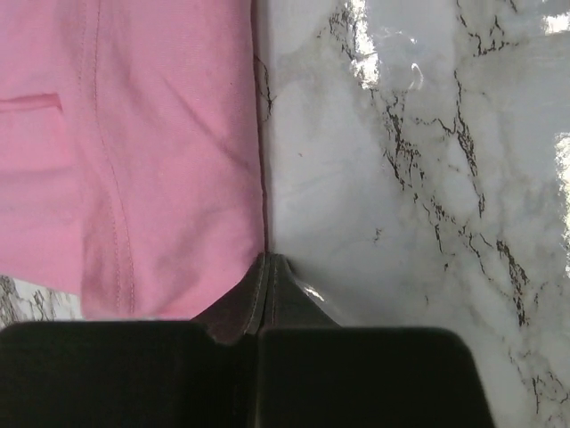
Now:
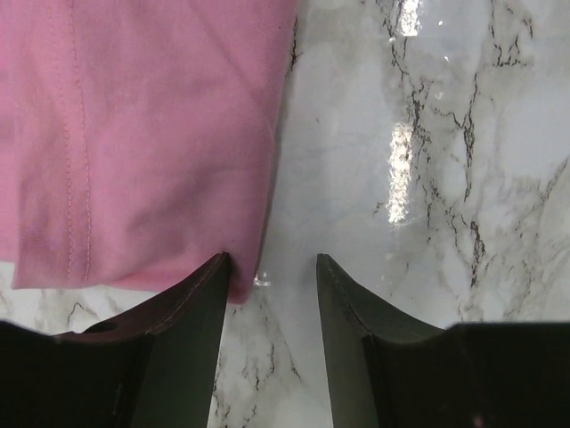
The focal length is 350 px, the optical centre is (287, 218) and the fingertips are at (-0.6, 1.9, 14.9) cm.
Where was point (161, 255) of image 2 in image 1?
[184, 292]
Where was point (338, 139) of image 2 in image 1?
[323, 169]
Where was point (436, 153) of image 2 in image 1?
[430, 166]
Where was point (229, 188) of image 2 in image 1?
[220, 228]
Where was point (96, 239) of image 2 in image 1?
[137, 279]
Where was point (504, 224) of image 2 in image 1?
[546, 241]
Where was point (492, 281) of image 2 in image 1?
[551, 318]
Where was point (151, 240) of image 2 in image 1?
[173, 278]
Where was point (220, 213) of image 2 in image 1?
[218, 250]
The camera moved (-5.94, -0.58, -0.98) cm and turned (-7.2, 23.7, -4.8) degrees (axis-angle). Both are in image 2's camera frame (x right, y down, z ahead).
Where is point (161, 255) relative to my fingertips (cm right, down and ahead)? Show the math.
In image 1: (184, 292)
Lens distortion: small
Without the rotation = (184, 292) rotated by (7.2, -23.7, 4.8) degrees = (-9, 241)
Shift in x = -9 - 161 = -170 px
Pixels from centre = -9 - 287 = -296 px
Depth = (focal length × move right - pixels from centre × move ahead) / shift = (350 × (-5.94) - (-296) × (-0.98)) / (-170) = (-2079 - 290.08) / (-170) = -2369.08 / (-170) = 13.9 cm
Right of the camera = (x - centre x) × depth / focal length = (161 - 287) × 13.9 / 350 = -5.0 cm
Down from the camera = (y - centre y) × depth / focal length = (255 - 218) × 13.9 / 350 = 1.5 cm
From the fingertips = (right, down, depth) - fingertips = (-5.0, 1.5, 13.9) - (-0.6, 1.9, 14.9) = (-4.4, -0.4, -1.0) cm
Between the fingers? maybe
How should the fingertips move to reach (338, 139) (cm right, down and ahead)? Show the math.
In image 1: (323, 169)
Lens distortion: small
Without the rotation = (323, 169) rotated by (7.2, -23.7, 4.8) degrees = (180, 116)
Shift in x = 180 - 338 = -158 px
Pixels from centre = 180 - 287 = -107 px
Depth = (focal length × move right - pixels from centre × move ahead) / shift = (350 × (-5.94) - (-107) × (-0.98)) / (-158) = (-2079 - 104.86) / (-158) = -2183.86 / (-158) = 13.8 cm
Right of the camera = (x - centre x) × depth / focal length = (338 - 287) × 13.8 / 350 = 2.0 cm
Down from the camera = (y - centre y) × depth / focal length = (139 - 218) × 13.8 / 350 = -3.1 cm
From the fingertips = (right, down, depth) - fingertips = (2.0, -3.1, 13.8) - (-0.6, 1.9, 14.9) = (2.6, -5.0, -1.1) cm
Between the fingers? no
